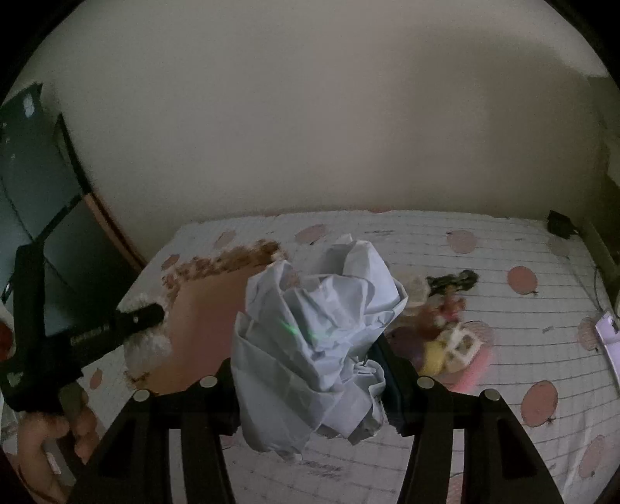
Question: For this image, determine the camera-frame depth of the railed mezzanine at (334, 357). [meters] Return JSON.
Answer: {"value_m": null}

